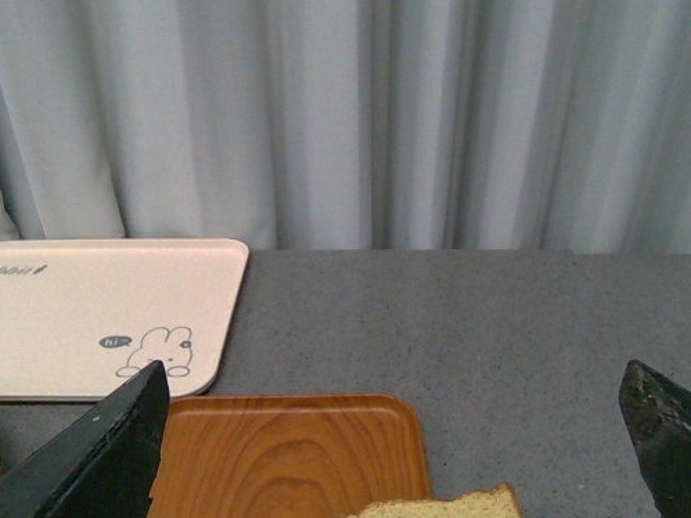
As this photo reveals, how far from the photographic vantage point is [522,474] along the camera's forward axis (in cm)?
41.9

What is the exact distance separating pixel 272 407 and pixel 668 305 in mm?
444

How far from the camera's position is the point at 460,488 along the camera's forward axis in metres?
0.409

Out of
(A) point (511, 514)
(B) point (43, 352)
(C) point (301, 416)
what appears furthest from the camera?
(B) point (43, 352)

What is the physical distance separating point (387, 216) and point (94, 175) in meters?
0.360

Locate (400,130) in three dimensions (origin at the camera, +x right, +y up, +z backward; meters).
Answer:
(0.066, 0.152, -0.655)

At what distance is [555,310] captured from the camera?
59.8 cm

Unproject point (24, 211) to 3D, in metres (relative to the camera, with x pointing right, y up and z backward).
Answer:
(-0.403, 0.060, -0.680)

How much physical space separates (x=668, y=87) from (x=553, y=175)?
15.4cm

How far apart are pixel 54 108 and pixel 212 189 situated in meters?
0.189

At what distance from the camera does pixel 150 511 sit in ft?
1.279

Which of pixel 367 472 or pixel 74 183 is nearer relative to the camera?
pixel 367 472

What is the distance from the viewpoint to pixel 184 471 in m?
0.417

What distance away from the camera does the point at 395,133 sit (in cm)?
65.8

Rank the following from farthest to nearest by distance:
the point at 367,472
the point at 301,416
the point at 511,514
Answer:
the point at 301,416, the point at 367,472, the point at 511,514

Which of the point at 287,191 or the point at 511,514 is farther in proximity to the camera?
the point at 287,191

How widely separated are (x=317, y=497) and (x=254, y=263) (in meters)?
0.342

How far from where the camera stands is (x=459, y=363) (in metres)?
0.524

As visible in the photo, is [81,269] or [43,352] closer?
[43,352]

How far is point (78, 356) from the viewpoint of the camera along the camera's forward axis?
1.738 ft

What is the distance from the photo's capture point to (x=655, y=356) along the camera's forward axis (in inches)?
20.96

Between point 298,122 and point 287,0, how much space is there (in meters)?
0.130

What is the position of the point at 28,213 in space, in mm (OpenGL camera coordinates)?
(-398, 57, -680)
